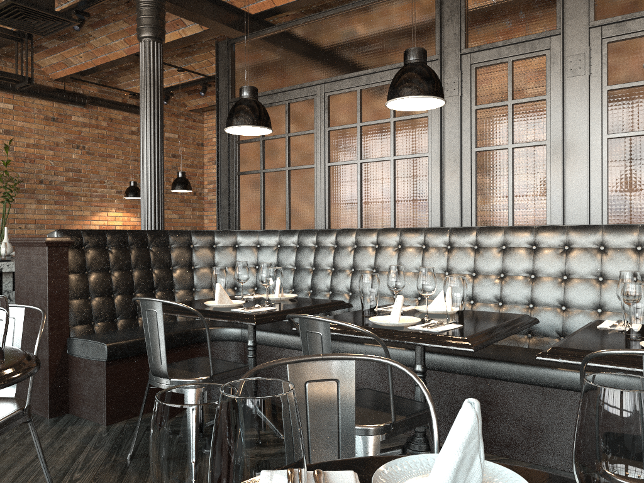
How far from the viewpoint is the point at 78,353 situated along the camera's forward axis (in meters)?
3.55

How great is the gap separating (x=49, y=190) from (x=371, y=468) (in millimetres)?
8426

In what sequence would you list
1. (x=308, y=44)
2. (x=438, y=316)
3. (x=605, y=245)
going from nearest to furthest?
(x=438, y=316) < (x=605, y=245) < (x=308, y=44)

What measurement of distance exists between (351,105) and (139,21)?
6.56ft

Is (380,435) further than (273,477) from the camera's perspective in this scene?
Yes

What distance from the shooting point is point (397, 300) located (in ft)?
7.92

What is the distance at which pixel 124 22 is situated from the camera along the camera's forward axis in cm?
652

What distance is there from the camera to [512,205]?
12.6ft

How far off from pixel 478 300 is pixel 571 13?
1.96 m

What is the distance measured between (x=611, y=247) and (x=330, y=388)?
2346mm

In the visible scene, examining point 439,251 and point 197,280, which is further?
point 197,280

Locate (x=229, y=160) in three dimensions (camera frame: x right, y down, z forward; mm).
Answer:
(-899, -795, 5443)

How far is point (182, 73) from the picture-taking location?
27.1 feet

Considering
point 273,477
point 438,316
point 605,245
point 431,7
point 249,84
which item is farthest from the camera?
point 249,84

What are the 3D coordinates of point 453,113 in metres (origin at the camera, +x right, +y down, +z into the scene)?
(0.96, -0.94, 4.10)

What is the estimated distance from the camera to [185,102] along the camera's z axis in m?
10.1

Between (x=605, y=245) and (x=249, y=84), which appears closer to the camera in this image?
(x=605, y=245)

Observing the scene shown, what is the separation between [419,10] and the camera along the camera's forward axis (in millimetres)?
4258

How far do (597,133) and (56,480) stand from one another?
3.60 metres

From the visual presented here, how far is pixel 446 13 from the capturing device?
412 cm

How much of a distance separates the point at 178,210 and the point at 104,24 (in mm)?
3991

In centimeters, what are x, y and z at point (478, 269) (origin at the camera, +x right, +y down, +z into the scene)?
(98, 18, 349)

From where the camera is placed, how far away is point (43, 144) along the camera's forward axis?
8.11m
